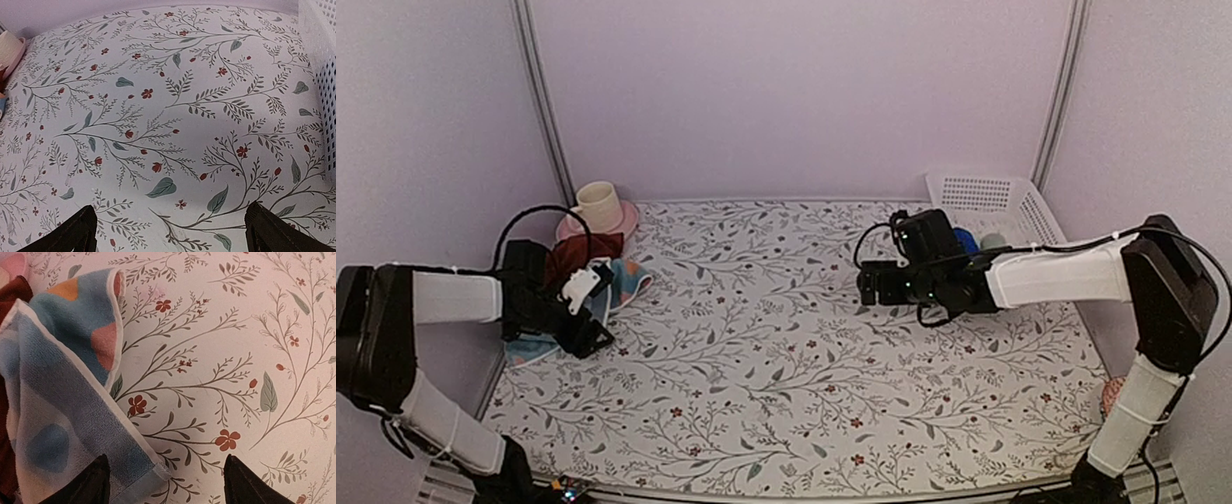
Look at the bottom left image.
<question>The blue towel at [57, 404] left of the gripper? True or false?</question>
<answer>True</answer>
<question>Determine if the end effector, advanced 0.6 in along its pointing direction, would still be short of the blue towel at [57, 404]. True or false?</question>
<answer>True</answer>
